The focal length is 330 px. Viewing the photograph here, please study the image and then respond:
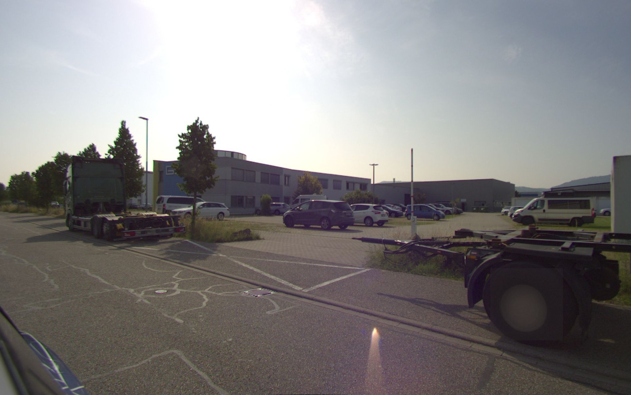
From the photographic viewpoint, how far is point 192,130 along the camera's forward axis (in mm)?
14825

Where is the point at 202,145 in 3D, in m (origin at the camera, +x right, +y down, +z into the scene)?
(-4.86, -2.22, 14.78)

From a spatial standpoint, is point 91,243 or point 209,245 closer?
point 209,245

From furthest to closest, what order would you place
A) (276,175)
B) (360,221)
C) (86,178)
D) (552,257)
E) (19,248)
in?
(276,175) > (360,221) > (86,178) > (19,248) > (552,257)

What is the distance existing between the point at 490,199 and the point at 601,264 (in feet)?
273

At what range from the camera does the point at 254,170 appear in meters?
44.5

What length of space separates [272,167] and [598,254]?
46.2 metres

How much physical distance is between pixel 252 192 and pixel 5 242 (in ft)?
103

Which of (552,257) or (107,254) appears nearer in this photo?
(552,257)

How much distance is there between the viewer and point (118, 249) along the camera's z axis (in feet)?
37.7

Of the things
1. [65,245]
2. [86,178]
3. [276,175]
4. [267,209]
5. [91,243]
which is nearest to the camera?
[65,245]

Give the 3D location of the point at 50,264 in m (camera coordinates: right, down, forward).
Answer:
(-6.54, 1.66, 8.24)

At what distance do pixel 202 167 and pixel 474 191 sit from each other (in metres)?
78.8

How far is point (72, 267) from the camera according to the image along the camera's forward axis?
770 cm

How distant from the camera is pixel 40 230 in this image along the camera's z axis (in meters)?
19.2

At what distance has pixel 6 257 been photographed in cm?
919

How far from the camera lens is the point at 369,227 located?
21890 millimetres

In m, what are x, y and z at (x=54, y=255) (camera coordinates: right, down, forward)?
(-7.58, 1.69, 9.70)

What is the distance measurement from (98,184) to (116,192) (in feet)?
3.32

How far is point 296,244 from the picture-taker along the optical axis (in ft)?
38.8

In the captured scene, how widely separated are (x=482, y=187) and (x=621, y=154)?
74047 mm

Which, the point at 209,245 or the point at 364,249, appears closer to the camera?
the point at 364,249

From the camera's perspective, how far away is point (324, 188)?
5898 centimetres
